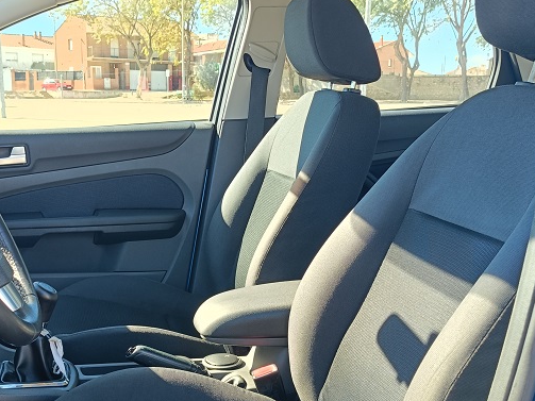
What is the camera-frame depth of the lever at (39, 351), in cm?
128.6
